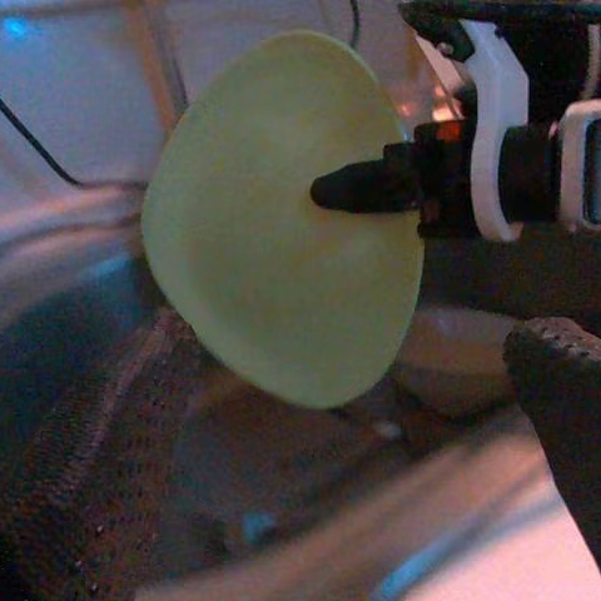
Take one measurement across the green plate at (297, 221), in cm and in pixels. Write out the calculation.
Physical size ≈ 20.0 cm
Opposite edges: (200, 96), (397, 349)
Apparent size = √((397 − 200)² + (349 − 96)²) = 321 px
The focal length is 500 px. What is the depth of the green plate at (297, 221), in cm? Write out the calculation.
Depth = focal length × physical size ÷ apparent size = 500 × 20.0 ÷ 321 = 31.2 cm
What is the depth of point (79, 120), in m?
0.49
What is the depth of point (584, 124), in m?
0.20
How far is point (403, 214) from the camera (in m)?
0.27
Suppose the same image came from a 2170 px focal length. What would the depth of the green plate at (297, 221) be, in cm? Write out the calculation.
Depth = focal length × physical size ÷ apparent size = 2170 × 20.0 ÷ 321 = 135.2 cm
